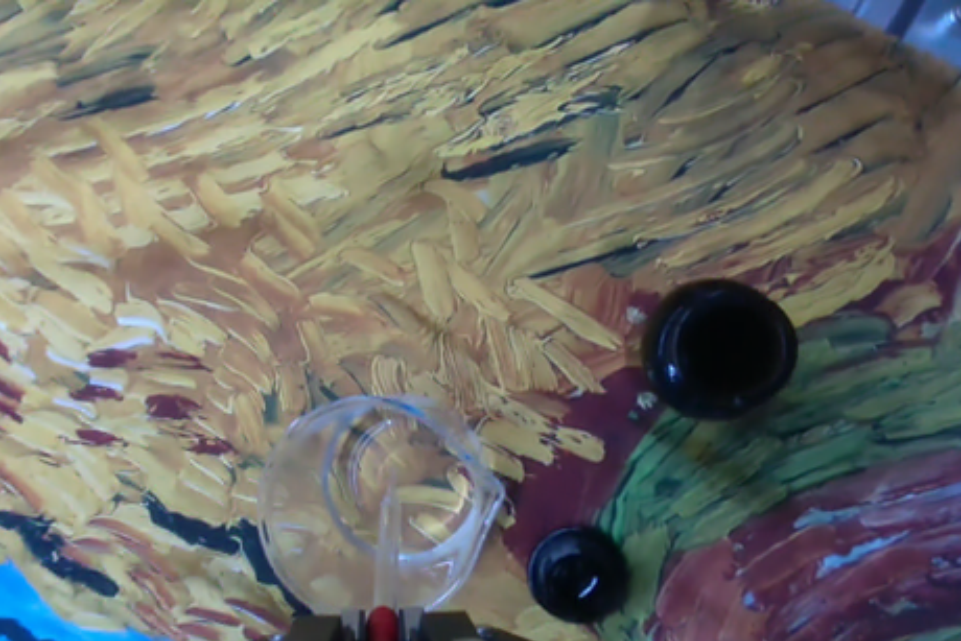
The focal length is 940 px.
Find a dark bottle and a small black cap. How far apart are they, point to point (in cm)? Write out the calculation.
Dark bottle: at (721, 349), depth ≈ 33.7 cm
Small black cap: at (577, 573), depth ≈ 42.1 cm
Offset in the image plane ≈ 10.4 cm
Depth offset = 42.1 − 33.7 = 8.4 cm
Distance = √(offset in the image plane² + depth offset²) = √(10.4² + 8.4²) = 13.4 cm
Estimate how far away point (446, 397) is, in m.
0.448
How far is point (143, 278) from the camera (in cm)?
46.9
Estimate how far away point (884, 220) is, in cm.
42.1
